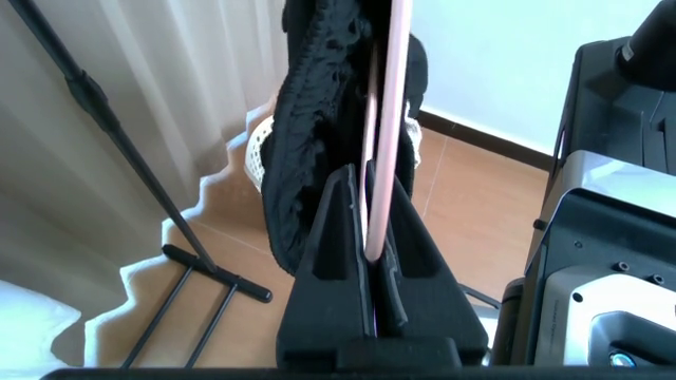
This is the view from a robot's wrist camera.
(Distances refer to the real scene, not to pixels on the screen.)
Query: Calculate the distance from the point at 662,260 to the point at 636,64. Round it.
Result: About 23 cm, straight-line.
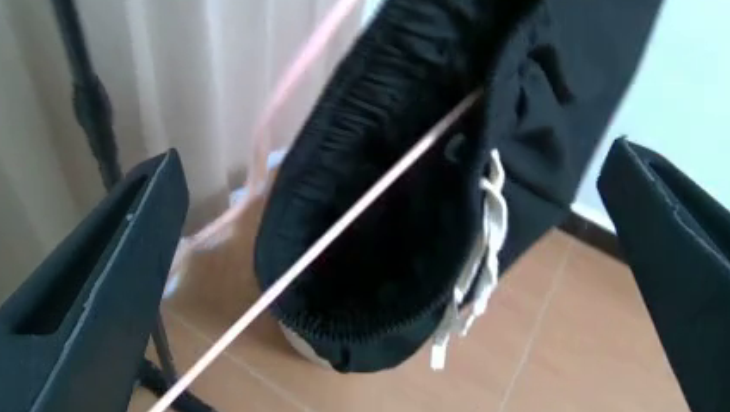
Query: Calculate the distance from the point at 272,340 to the point at 574,340. Round it.
Result: About 71 cm, straight-line.
